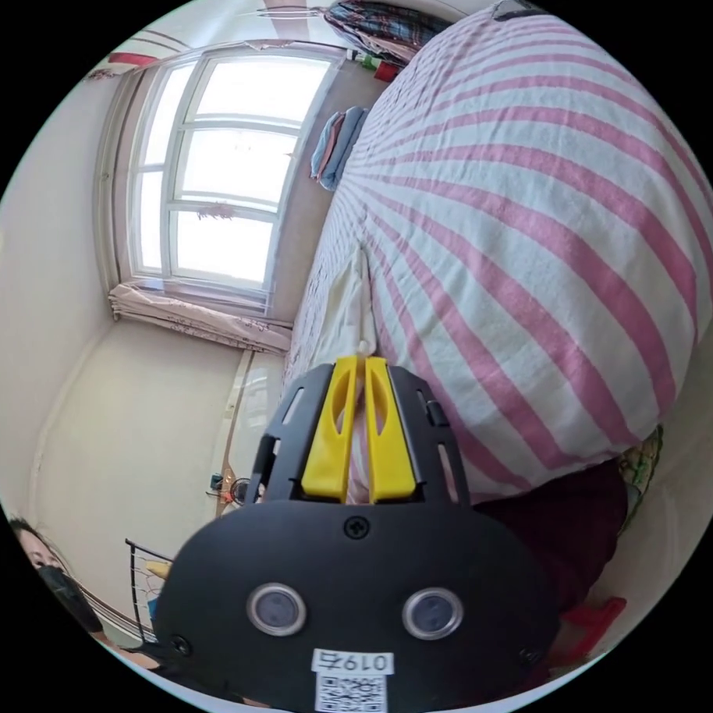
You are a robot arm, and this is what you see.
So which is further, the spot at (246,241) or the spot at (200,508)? The spot at (246,241), I'd say.
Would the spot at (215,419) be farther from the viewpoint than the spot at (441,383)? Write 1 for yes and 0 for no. 1
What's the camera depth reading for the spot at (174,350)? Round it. 2.6 m, roughly.
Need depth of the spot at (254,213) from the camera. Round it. About 2.3 m from the camera.
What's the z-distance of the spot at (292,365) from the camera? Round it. I'd say 2.1 m.
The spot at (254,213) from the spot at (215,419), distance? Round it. Roughly 2.6 m in a straight line.
